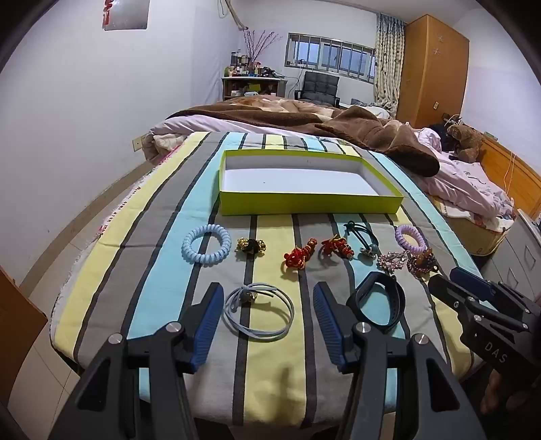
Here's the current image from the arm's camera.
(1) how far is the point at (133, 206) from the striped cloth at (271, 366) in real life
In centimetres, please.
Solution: 26.8 cm
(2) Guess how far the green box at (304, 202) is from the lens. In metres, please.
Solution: 0.257 m
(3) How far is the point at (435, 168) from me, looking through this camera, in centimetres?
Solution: 54.3 cm
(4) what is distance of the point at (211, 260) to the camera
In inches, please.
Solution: 7.8 in
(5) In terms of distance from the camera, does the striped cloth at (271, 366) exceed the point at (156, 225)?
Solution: Nope
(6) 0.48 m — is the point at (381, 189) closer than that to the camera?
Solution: Yep
